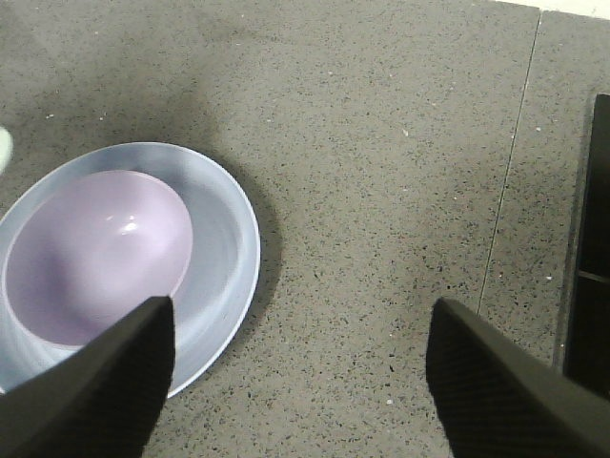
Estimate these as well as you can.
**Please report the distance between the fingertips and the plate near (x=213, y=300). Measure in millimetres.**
247 millimetres

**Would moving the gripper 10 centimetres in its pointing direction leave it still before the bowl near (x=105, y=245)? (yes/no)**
yes

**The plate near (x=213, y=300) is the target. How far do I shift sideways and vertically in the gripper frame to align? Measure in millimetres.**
left by 67 millimetres and down by 117 millimetres

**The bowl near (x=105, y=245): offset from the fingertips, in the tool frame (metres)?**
left by 0.163 metres, down by 0.094 metres and forward by 0.257 metres

